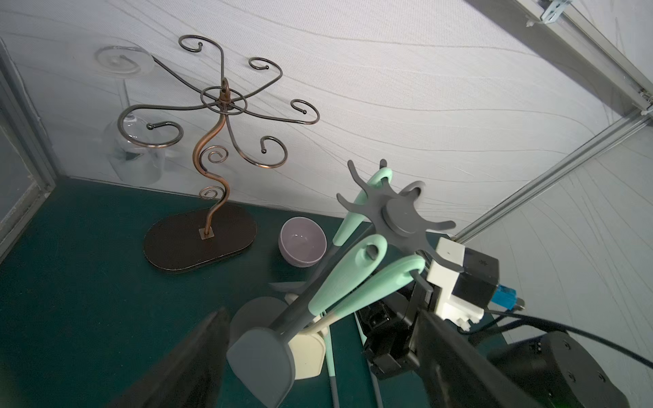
> What about the mint-green handle located at (357, 265), within 15 cm of the jaw tips? Yes or no?
Yes.
